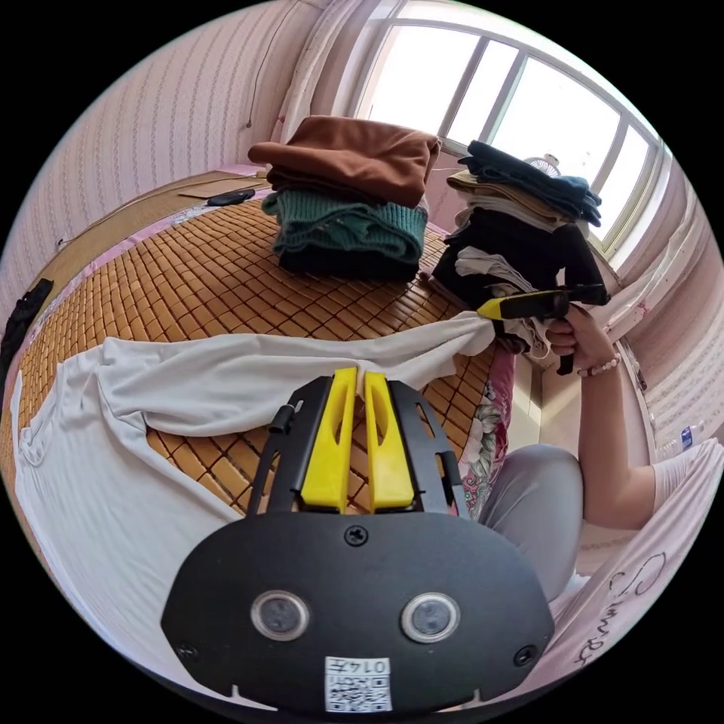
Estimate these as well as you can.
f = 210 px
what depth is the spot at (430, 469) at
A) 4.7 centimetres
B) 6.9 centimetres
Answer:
B
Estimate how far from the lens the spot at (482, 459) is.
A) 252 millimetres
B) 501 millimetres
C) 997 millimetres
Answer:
A
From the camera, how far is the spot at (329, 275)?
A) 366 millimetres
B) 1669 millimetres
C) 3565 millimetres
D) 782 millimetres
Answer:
A
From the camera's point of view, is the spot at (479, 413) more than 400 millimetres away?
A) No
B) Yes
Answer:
A
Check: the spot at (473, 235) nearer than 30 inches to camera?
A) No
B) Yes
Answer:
B
